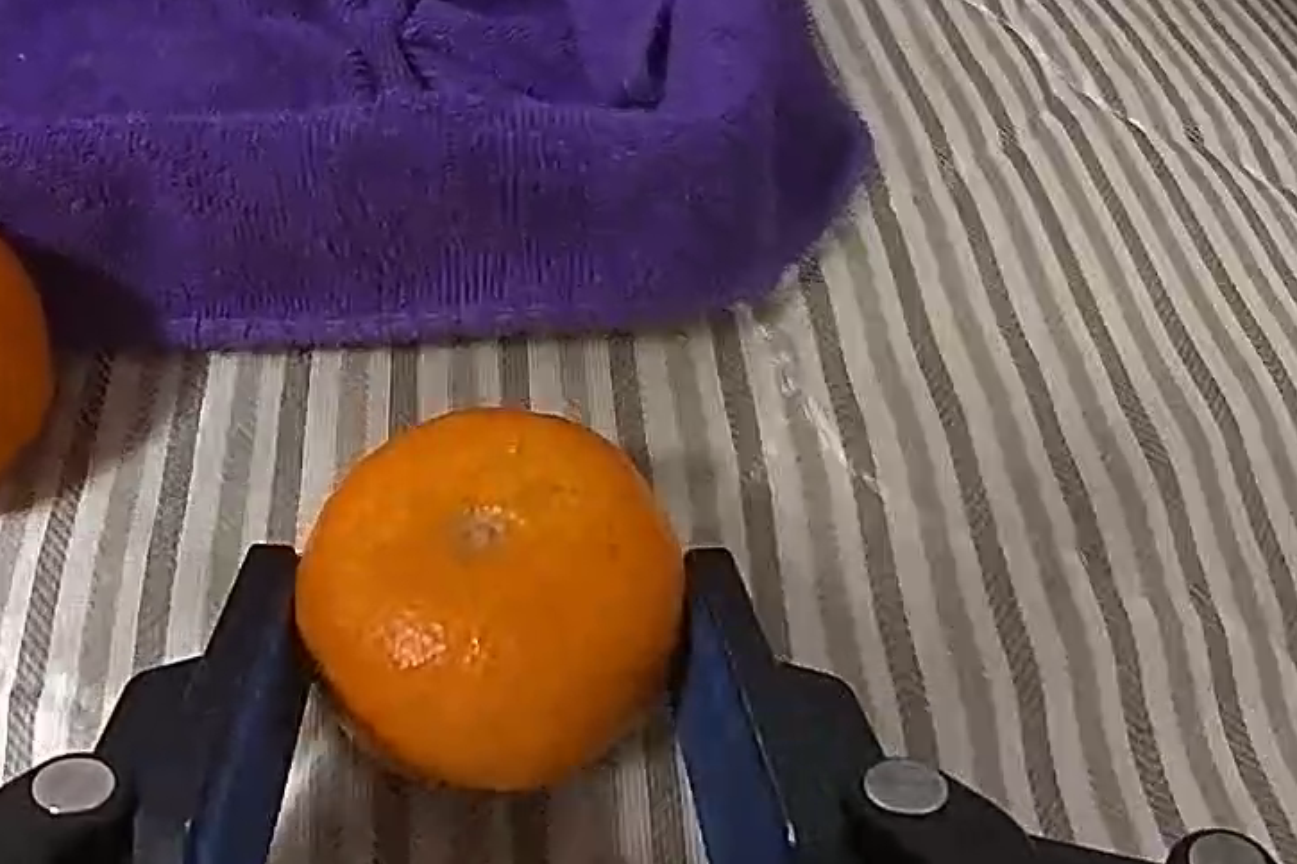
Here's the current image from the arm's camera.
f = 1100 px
Is the width of the large orange at [491, 578] smaller than 3 inches? (Y/N) Y
Would carrying the towel at [322, 4] to the large orange at [491, 578] move it farther from the camera or closer to the camera? closer
In the image, does the large orange at [491, 578] appear up or down from the towel at [322, 4]? down
which way would the towel at [322, 4] have to go, left or right, to be in the middle of the frame horizontally? right
